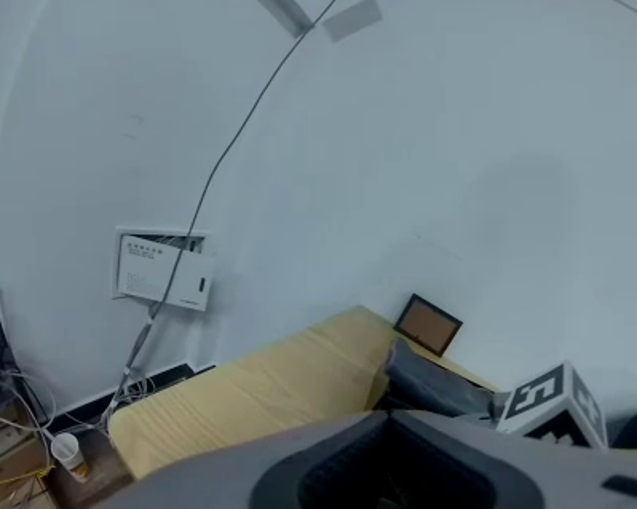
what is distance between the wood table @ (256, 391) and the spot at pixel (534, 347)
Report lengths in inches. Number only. 24.6
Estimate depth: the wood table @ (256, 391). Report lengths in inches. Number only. 11.1
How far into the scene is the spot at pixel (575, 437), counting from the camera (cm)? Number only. 6.6
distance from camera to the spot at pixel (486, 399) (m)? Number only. 0.266
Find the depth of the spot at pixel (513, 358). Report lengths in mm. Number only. 438
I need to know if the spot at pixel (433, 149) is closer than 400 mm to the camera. no
